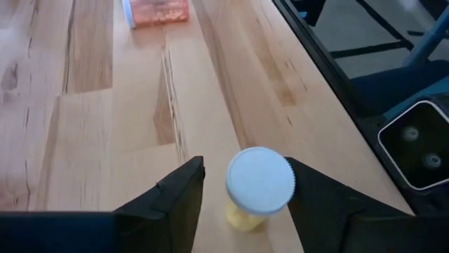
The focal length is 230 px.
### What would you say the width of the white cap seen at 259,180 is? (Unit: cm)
2.5 centimetres

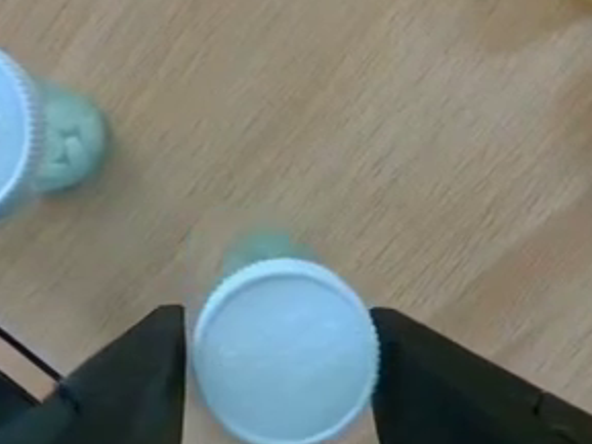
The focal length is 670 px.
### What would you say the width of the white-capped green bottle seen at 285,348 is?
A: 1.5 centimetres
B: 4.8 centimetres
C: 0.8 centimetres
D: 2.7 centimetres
D

